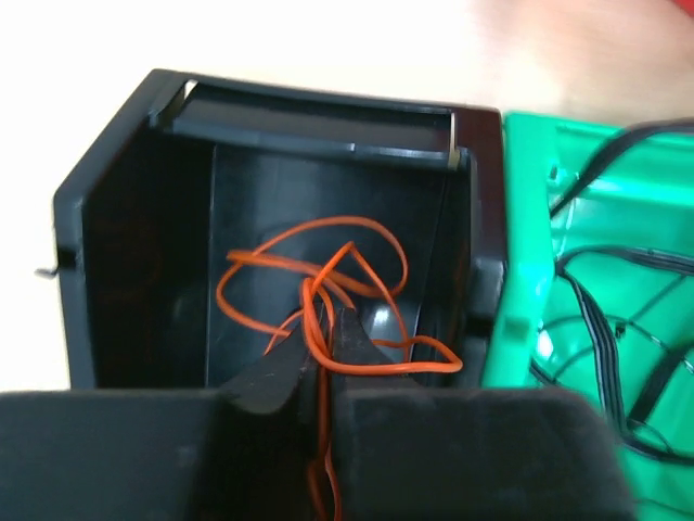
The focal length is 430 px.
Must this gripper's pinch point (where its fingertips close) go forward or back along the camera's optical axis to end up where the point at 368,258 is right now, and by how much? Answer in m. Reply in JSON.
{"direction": "forward", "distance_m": 0.025}

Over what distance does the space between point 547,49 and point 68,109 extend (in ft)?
0.650

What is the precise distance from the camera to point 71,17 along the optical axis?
0.172 metres

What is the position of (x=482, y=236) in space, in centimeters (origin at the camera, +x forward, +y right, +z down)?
(10.9, 3.4, -0.8)

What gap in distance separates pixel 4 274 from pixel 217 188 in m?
0.128

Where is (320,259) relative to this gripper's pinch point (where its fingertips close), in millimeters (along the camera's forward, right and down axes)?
(28, -7, -19)

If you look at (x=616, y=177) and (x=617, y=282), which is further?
(x=617, y=282)

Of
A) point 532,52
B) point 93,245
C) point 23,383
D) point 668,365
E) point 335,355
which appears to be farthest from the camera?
point 23,383

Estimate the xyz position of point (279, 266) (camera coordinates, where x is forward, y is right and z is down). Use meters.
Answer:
(0.179, -0.030, 0.000)

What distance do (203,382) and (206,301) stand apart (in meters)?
0.039

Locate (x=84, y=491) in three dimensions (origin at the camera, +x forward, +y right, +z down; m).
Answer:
(0.029, -0.018, 0.015)

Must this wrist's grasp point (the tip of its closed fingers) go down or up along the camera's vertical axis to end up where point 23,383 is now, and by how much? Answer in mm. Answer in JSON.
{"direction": "down", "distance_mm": 47}

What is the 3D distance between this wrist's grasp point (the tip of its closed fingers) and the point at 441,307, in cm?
3.7

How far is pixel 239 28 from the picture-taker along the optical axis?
0.166 metres

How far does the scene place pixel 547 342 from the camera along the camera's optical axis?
18.4 centimetres

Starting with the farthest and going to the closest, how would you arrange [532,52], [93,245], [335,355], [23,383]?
[23,383]
[532,52]
[93,245]
[335,355]

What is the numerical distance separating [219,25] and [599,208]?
0.544ft

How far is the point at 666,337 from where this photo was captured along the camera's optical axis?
178 mm

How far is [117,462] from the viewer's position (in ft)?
0.099

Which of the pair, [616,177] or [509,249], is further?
[616,177]

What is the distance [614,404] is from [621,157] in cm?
9.5

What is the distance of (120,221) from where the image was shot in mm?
127

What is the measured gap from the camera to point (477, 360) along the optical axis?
11.4 cm

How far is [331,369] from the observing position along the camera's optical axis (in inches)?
3.46

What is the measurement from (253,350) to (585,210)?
15.1 centimetres

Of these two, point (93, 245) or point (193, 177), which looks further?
point (193, 177)

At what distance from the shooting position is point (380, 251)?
0.569 ft
